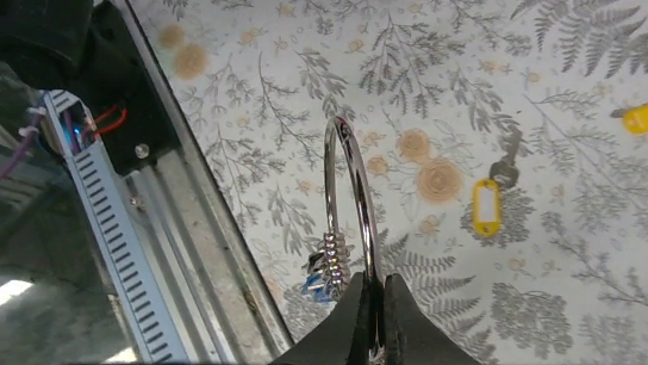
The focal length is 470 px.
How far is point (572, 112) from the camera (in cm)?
40.7
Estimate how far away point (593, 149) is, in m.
0.397
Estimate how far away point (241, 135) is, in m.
0.456
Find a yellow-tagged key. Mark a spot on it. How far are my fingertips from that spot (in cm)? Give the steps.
Where the fingertips would meet: pixel (379, 282), depth ≈ 14.9 cm
Yellow-tagged key: pixel (487, 215), depth ≈ 39.8 cm
Forward = object depth - fingertip depth = 39.8 - 14.9 = 24.9 cm
Right of the fingertips ≈ 9.1 cm
Down from the fingertips ≈ -2.6 cm
Total distance = √(forward² + right² + down²) = √(24.9² + 9.1² + (-2.6)²) = 26.6 cm
